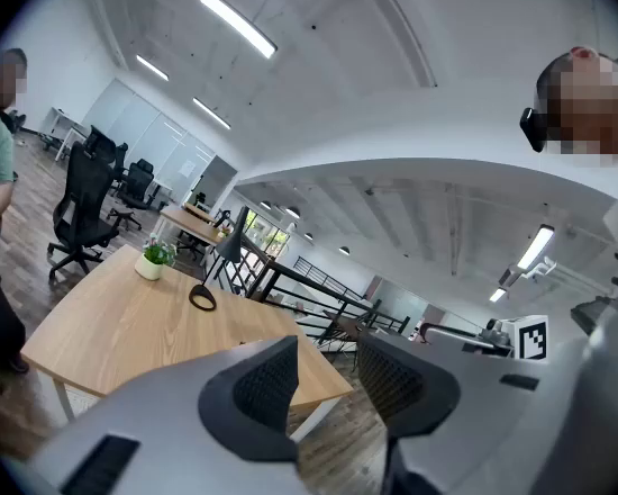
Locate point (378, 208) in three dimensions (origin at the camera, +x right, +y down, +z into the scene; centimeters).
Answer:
(181.2, -103.1, 417.5)

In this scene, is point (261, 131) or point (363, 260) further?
point (363, 260)

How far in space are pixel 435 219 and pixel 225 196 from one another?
19.095 ft

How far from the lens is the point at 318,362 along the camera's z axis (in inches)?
32.08

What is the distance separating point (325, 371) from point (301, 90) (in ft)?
12.59

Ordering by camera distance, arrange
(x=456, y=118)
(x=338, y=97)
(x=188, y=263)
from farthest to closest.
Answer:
(x=188, y=263)
(x=338, y=97)
(x=456, y=118)

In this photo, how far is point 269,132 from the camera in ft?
13.82

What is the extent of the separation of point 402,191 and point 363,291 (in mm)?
4371

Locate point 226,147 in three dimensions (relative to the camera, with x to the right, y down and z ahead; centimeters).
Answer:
(-254.1, -299.7, 447.7)

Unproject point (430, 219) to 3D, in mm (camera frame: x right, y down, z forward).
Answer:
(2652, -609, 3144)

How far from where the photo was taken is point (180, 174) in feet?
13.43

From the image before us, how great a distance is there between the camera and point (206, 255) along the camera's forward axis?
3057 mm

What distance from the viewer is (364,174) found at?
1.44 meters

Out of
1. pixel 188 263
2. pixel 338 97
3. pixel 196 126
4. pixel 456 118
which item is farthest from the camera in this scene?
pixel 196 126

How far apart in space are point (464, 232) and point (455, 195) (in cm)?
111.1

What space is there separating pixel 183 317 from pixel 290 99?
12.696 ft

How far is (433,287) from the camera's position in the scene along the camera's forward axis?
4.88 m

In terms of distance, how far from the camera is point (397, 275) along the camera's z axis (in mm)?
5692

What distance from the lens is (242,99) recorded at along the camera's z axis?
11.070 feet

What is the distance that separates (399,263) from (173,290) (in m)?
6.45

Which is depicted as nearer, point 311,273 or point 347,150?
point 347,150

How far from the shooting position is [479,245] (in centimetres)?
264.7

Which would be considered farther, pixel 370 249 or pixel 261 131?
pixel 370 249
